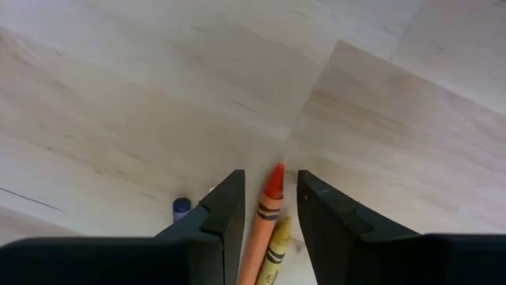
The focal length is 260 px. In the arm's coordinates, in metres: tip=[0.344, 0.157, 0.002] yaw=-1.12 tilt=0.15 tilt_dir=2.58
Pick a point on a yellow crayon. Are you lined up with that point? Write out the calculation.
Yellow crayon: at (277, 241)
Going straight down, the gripper lands at: (276, 183)
Error right in the image: about 0.002 m
Error up in the image: about -0.026 m
Image right, in the arm's axes = (cos(yaw), sin(yaw)) = (cos(-1.12), sin(-1.12)) = (0.436, -0.900)
Image up, in the arm's axes = (-sin(yaw), cos(yaw)) = (0.900, 0.436)
Move = error right * image right + error up * image up = 0.002 * (0.436, -0.900) + (-0.026) * (0.900, 0.436) = (-0.023, -0.013) m
New position = tip + move = (0.344, 0.157) + (-0.023, -0.013) = (0.321, 0.144) m
Distance to move = sqrt((-0.023)^2 + (-0.013)^2) = 0.026 m
Lined up (within 0.02 m)? 0.026 >= 0.02, so no
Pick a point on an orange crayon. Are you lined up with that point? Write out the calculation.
Orange crayon: at (269, 201)
Going straight down, the gripper lands at: (276, 183)
Error right in the image: about -0.003 m
Error up in the image: about -0.008 m
Image right, in the arm's axes = (cos(yaw), sin(yaw)) = (cos(-1.12), sin(-1.12)) = (0.436, -0.900)
Image up, in the arm's axes = (-sin(yaw), cos(yaw)) = (0.900, 0.436)
Move = error right * image right + error up * image up = -0.003 * (0.436, -0.900) + (-0.008) * (0.900, 0.436) = (-0.009, -0.001) m
New position = tip + move = (0.344, 0.157) + (-0.009, -0.001) = (0.335, 0.156) m
Distance to move = sqrt((-0.009)^2 + (-0.001)^2) = 0.009 m
Lined up (within 0.02 m)? 0.009 < 0.02, so yes
